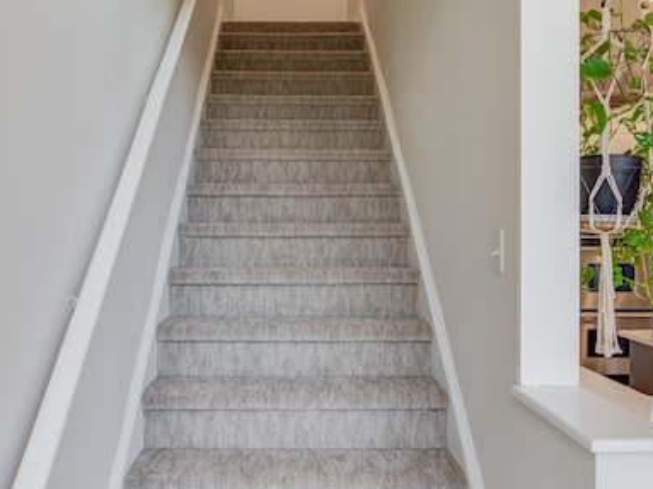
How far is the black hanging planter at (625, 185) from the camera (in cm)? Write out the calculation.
Opposite edges: (580, 184), (641, 184)
Real span: about 13.4 cm
Span in pixels = 641 - 580 = 61 px
Focal length: about 560 px
Depth = focal length * real span / span in pixels = 560 * 13.4 / 61 = 123.0 cm
